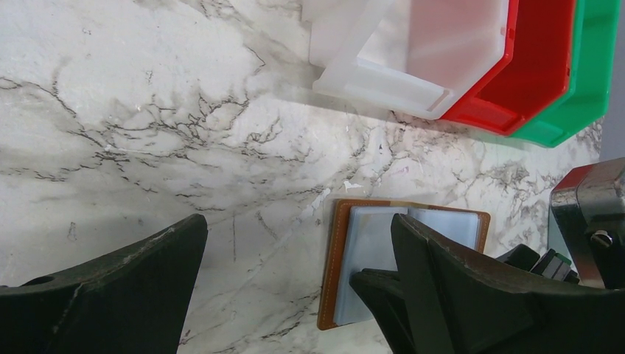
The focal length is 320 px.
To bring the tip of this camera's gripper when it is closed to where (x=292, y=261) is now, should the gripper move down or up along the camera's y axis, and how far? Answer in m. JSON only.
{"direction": "down", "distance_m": 0.039}

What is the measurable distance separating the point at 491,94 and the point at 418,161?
0.12 metres

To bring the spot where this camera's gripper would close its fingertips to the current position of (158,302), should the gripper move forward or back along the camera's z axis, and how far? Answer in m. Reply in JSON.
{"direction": "back", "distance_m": 0.048}

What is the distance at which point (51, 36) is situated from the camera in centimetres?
14.4

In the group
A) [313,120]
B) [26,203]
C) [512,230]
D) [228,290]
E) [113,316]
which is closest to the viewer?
[113,316]

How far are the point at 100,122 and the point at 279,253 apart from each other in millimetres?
130

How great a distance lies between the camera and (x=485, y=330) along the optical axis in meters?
0.07

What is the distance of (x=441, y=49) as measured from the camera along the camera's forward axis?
247mm

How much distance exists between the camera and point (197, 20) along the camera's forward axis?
0.586 feet

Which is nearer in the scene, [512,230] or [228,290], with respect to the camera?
[228,290]

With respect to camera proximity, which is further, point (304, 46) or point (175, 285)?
point (304, 46)

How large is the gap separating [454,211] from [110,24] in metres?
0.29

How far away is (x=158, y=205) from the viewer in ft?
0.57

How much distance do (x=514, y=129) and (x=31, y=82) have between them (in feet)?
1.21

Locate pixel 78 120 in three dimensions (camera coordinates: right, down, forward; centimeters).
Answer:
(-11.4, -2.9, 15.2)

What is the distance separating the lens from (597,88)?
1.163 ft

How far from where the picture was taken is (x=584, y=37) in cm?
35.9

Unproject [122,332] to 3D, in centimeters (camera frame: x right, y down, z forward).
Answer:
(-5.0, 3.9, 8.2)

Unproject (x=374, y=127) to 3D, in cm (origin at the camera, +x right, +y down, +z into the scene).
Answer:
(4.8, -4.4, 26.2)

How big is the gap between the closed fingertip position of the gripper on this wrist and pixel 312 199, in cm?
8.4

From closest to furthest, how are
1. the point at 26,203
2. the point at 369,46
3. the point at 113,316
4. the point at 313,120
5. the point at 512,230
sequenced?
the point at 113,316 < the point at 26,203 < the point at 313,120 < the point at 369,46 < the point at 512,230

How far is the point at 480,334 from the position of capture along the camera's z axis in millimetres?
73

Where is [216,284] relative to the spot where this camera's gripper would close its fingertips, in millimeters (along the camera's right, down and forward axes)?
(-54, 45, 48)

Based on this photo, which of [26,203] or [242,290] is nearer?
[26,203]

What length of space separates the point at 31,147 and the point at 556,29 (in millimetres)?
397

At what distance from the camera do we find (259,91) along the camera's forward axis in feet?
0.67

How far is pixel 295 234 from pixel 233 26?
14.0 centimetres
